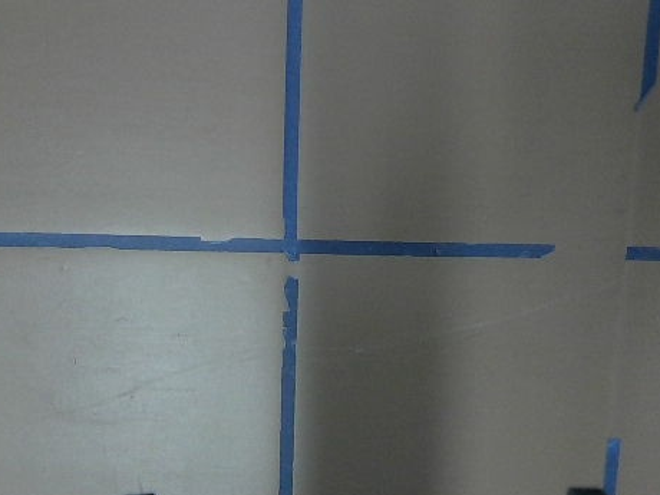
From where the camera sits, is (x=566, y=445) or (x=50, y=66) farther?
(x=566, y=445)

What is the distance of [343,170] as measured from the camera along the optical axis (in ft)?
1.517

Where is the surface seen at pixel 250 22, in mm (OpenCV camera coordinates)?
(-54, -151, 449)

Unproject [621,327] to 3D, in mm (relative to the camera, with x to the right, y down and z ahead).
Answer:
(210, 58, 485)

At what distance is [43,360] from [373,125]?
0.285m

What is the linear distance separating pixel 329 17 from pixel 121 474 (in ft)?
1.163

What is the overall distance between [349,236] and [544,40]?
0.187 meters

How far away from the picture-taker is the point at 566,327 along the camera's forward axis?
0.482 meters

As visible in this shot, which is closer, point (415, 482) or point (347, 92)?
point (347, 92)

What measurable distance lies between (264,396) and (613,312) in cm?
25.8

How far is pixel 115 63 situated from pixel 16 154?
92 millimetres

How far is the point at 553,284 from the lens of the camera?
479 millimetres

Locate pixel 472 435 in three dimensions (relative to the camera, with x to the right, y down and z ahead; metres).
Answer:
(0.104, 0.138, 0.487)

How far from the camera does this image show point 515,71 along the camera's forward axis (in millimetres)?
462

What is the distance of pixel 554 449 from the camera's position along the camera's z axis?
1.613 feet

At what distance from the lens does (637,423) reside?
49.3 cm

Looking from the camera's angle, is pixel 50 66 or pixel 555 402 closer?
pixel 50 66

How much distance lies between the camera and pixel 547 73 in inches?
18.25

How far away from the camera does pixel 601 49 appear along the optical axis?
1.522 ft

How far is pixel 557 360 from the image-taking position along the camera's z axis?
19.08 inches

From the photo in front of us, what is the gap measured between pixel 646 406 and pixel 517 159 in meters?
0.206
